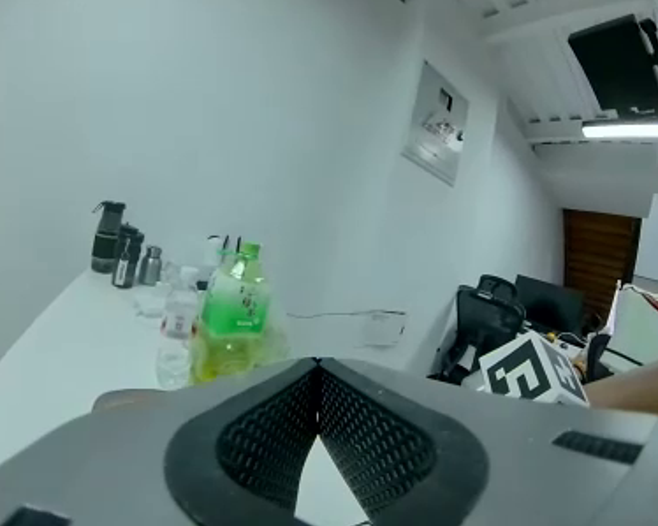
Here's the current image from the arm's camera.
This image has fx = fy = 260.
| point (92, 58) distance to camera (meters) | 0.63 |
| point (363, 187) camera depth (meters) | 1.31 |
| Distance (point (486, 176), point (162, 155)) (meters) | 1.95 |
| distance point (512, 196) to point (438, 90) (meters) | 1.82 |
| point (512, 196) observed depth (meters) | 2.48 |
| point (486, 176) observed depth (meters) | 1.67 |
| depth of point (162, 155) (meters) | 0.89 |
